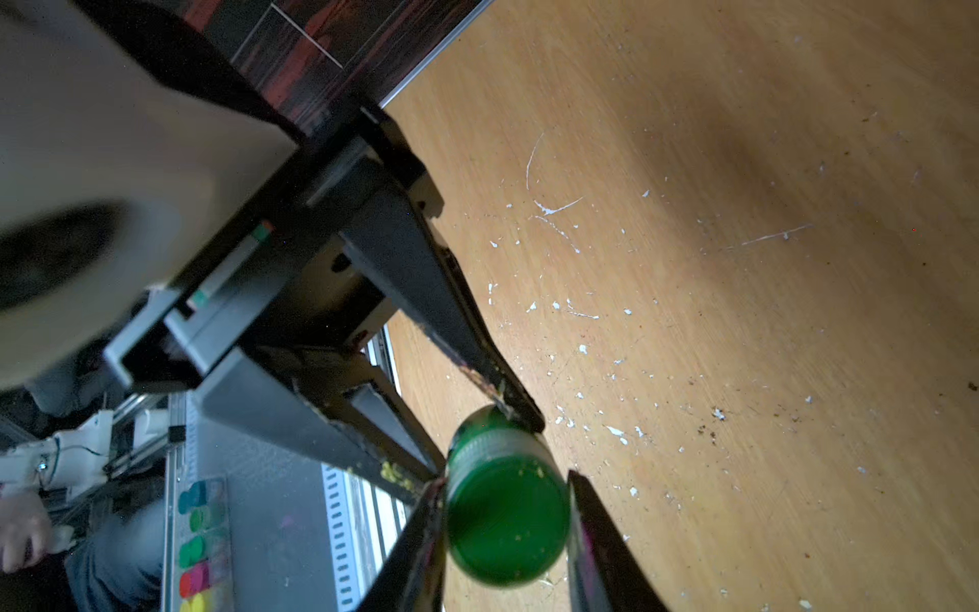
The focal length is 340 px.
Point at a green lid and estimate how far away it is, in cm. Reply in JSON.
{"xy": [508, 489], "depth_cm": 8.1}
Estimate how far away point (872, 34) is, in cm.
26.4
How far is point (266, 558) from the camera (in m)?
0.48
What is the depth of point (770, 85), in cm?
29.2
